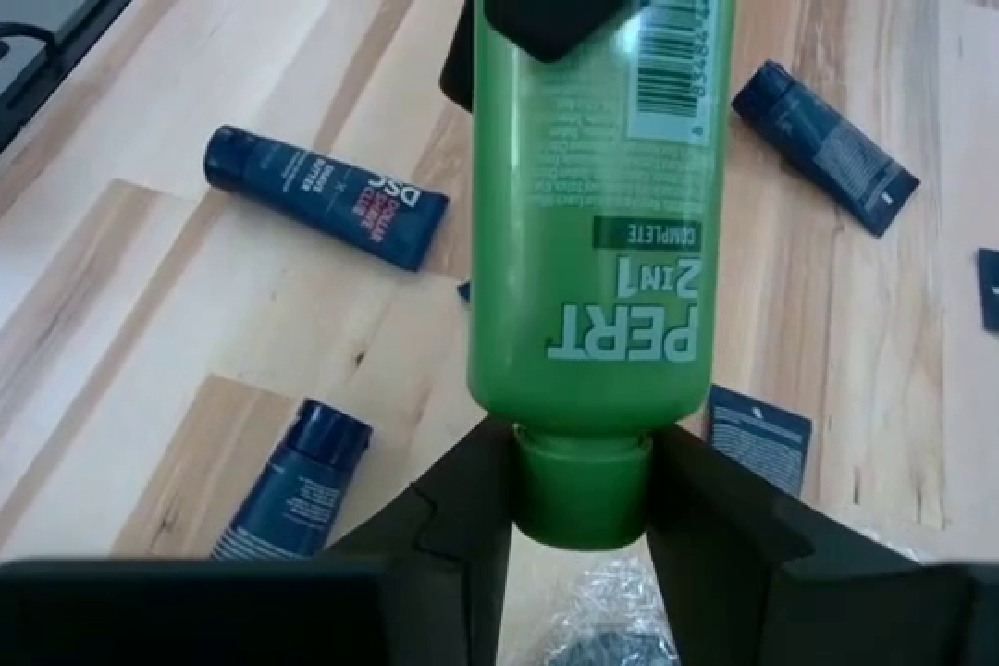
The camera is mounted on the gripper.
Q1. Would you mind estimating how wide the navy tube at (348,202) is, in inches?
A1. 1.3 inches.

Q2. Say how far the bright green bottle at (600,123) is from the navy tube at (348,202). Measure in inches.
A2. 8.4 inches.

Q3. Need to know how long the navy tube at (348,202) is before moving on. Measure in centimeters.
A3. 10.3 centimeters.

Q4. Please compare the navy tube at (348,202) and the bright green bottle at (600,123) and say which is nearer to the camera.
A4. The bright green bottle.

